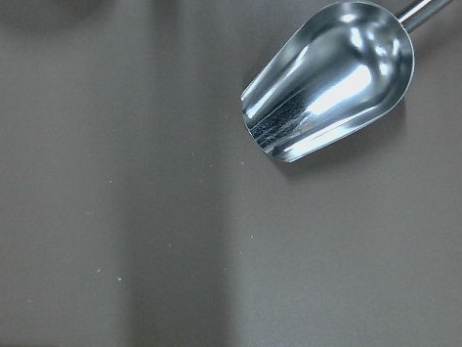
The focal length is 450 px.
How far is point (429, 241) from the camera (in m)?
0.379
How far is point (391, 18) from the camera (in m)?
0.345
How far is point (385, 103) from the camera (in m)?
0.354
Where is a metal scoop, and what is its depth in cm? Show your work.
Position in the image: (339, 75)
Edge pixels: (344, 2), (409, 80)
Span in pixels = √((409 − 344)² + (80 − 2)²) = 102 px
Physical span ≈ 8.0 cm
Depth = focal length × physical span / span in pixels = 450 × 8.0 / 102 = 35.3 cm
